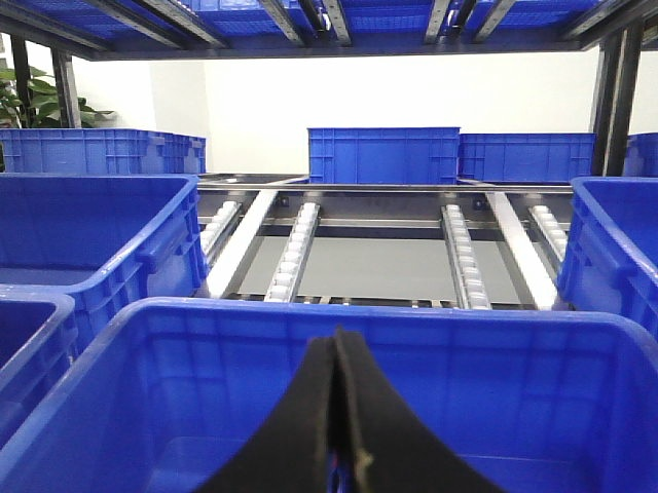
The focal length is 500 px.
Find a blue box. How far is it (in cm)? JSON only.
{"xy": [542, 397], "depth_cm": 44.6}
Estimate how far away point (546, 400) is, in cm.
44.7
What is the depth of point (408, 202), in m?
1.088
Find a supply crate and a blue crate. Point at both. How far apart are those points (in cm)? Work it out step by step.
Supply crate: pixel (110, 241), depth ≈ 80.7 cm
Blue crate: pixel (418, 156), depth ≈ 144.6 cm
Gap across the image ≈ 65.1 cm
Depth gap = 144.6 - 80.7 = 63.9 cm
Straight-line distance = √(gap across the image² + depth gap²) = √(65.1² + 63.9²) = 91.2 cm
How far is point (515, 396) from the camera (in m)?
0.448
